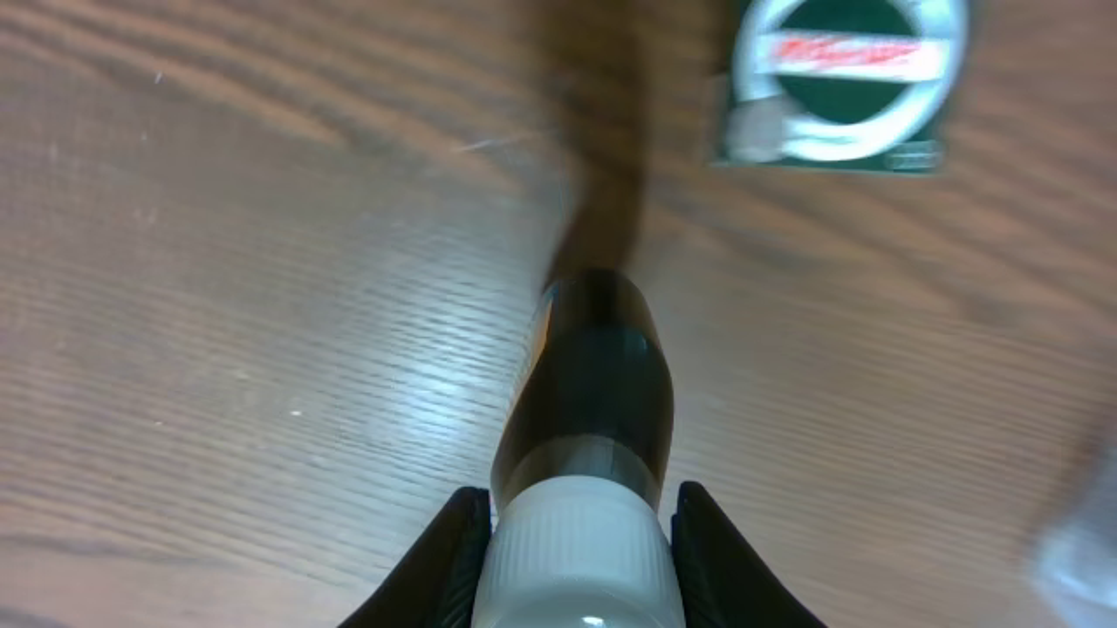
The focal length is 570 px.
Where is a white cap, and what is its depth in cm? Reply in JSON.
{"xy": [580, 567], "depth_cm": 7.1}
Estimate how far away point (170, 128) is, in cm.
18.4
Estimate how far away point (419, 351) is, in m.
0.209
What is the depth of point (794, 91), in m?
0.156
